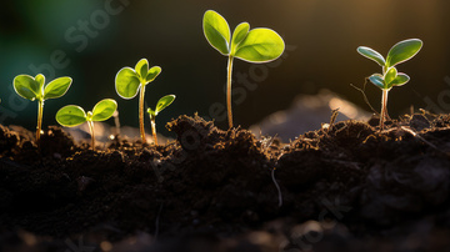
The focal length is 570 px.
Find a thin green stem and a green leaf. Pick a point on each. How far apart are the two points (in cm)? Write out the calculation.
Thin green stem: pixel (229, 92), depth ≈ 21.4 cm
Green leaf: pixel (260, 46), depth ≈ 20.9 cm
Offset across the image ≈ 2.1 cm
Depth offset = 21.4 - 20.9 = 0.5 cm
Straight-line distance = √(offset across the image² + depth offset²) = √(2.1² + 0.5²) = 2.2 cm
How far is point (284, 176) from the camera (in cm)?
18.1
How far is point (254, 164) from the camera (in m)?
0.183
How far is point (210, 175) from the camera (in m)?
0.182
